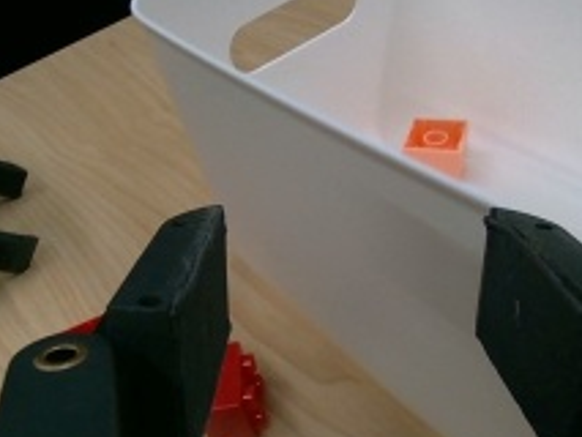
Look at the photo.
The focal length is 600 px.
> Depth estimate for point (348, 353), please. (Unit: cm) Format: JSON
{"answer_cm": 27.1}
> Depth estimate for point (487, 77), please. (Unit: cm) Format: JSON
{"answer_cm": 33.0}
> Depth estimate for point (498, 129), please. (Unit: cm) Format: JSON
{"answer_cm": 34.1}
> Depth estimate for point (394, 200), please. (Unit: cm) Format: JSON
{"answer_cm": 13.5}
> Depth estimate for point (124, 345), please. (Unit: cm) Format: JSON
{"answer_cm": 7.4}
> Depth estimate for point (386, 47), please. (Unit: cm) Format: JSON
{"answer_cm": 34.4}
